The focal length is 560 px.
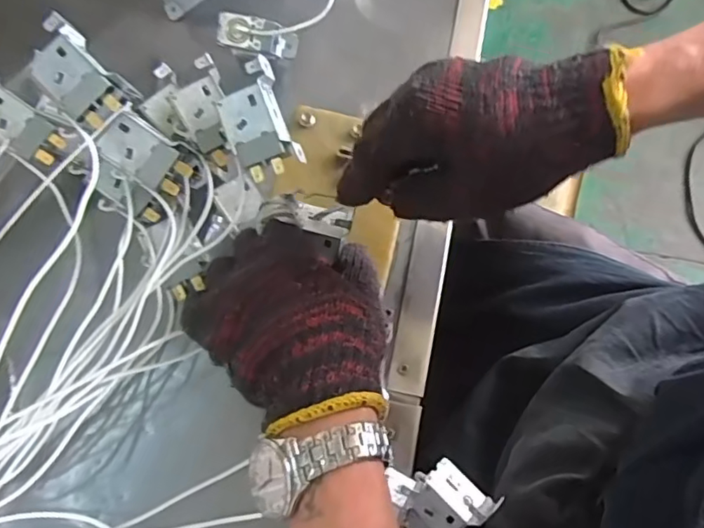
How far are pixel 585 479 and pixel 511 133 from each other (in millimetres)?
219

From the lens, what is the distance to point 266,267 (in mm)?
315

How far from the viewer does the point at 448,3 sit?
48.9 cm

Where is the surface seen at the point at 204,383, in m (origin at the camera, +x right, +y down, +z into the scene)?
(-0.100, 0.082, 0.389)

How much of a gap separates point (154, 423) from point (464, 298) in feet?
0.909

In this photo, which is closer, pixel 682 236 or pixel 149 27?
pixel 149 27

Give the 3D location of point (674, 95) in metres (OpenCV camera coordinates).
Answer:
(0.149, -0.078, 0.249)

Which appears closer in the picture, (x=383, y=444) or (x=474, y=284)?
(x=383, y=444)

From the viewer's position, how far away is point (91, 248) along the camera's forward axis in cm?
42.8

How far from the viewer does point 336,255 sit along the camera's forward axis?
353 mm

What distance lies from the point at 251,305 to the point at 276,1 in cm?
33.6

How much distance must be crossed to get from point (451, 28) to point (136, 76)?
268mm

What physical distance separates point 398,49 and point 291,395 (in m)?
0.332

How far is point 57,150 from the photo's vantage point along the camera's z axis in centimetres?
40.0

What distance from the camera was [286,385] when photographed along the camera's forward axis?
11.17 inches

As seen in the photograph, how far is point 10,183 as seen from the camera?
0.441 meters

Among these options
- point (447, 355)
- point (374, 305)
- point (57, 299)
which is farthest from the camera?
point (447, 355)

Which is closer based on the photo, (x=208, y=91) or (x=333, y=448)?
(x=333, y=448)

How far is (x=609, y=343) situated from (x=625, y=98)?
206 millimetres

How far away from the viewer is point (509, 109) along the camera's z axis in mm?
257

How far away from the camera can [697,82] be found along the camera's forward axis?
0.248m

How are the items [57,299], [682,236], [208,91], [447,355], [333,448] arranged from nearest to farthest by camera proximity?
1. [333,448]
2. [208,91]
3. [57,299]
4. [447,355]
5. [682,236]

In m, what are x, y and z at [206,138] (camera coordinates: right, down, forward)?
(-0.092, -0.080, 0.363)
